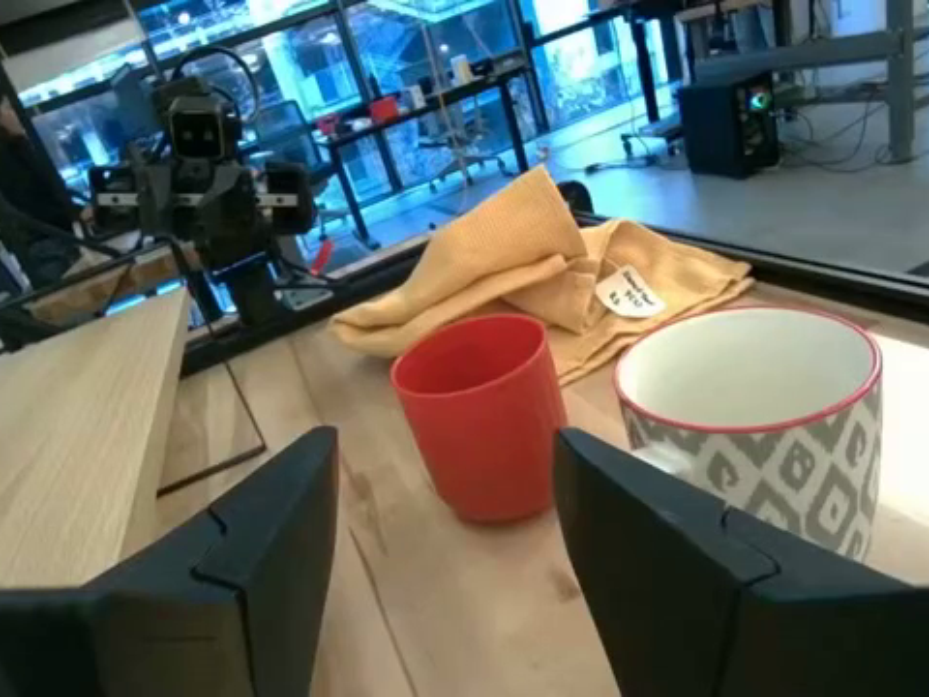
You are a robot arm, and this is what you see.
Question: If the red mug at (471, 448) stays put and the white-grey patterned mug at (746, 380) is nudged so they touch, which way is the white-grey patterned mug at (746, 380) nudged, right or left, as the camera sees it? Answer in JSON.
Answer: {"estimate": "left"}

Question: If the arm must grab whichever item is horizontally nearer the left edge of the image, which does it take, the red mug at (471, 448) or the white-grey patterned mug at (746, 380)? Answer in JSON.
Answer: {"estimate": "the red mug"}

